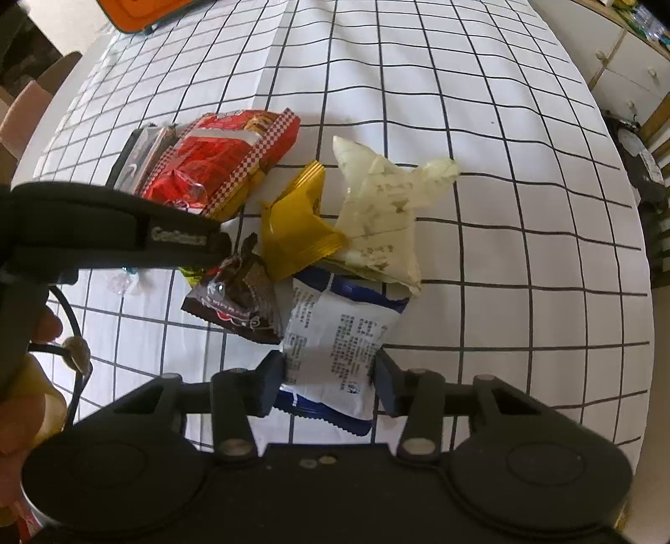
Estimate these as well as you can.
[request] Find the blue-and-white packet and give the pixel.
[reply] (x=335, y=334)
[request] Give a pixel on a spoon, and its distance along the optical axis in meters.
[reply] not in the image
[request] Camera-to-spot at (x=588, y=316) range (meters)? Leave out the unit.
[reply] 0.156
